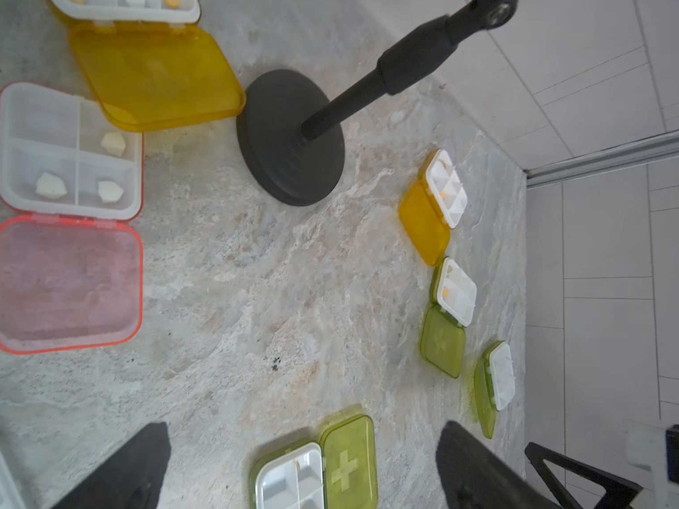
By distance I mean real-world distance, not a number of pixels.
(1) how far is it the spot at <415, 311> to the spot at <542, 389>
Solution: I'd say 0.430 m.
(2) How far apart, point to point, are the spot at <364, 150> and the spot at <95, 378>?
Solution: Best guess: 0.308 m.
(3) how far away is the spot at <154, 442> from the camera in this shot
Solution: Roughly 0.074 m from the viewpoint.
